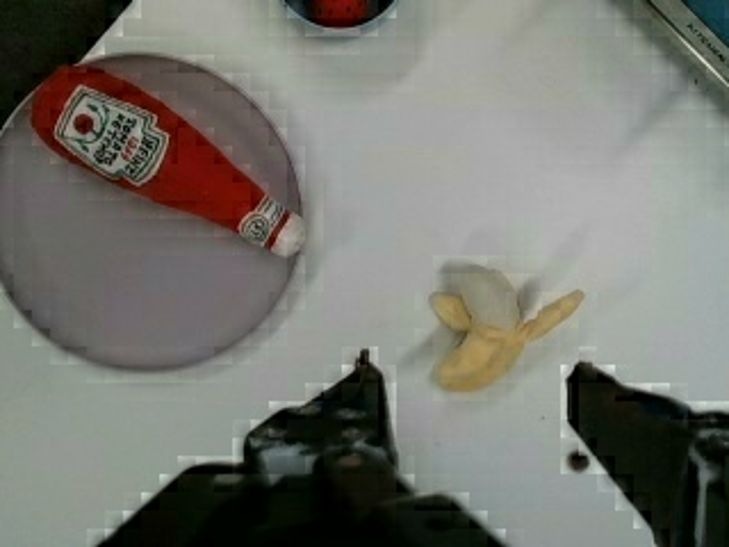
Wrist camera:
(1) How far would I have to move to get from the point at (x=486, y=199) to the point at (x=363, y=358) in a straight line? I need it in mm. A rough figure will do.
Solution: 162
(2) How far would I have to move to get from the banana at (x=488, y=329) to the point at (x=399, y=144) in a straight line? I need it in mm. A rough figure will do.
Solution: 163
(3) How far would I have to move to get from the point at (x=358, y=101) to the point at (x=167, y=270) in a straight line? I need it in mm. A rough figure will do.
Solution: 205
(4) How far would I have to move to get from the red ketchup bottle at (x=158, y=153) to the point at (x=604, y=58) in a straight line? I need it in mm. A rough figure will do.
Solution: 361
